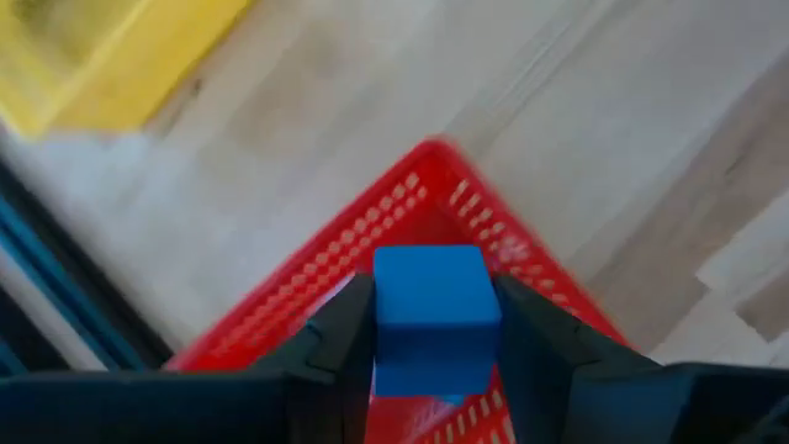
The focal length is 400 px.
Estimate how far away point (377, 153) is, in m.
0.211
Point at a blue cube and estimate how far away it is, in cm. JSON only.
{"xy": [434, 323], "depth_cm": 8.8}
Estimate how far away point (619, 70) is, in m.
0.193
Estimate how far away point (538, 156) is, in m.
0.199
